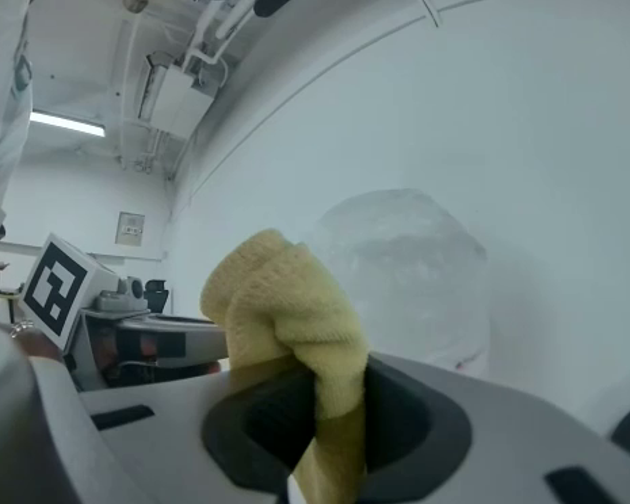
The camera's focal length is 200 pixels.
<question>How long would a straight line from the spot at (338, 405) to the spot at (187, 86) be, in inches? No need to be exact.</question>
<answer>approx. 87 inches</answer>
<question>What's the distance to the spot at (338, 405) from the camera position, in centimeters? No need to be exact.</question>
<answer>approx. 8 centimeters</answer>
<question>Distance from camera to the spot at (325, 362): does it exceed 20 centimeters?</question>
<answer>no</answer>
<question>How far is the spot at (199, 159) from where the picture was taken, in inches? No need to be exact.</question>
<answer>approx. 79 inches</answer>
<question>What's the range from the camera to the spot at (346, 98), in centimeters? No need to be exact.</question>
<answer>approx. 61 centimeters</answer>
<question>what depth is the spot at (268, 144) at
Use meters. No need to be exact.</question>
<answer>approx. 0.93 meters</answer>
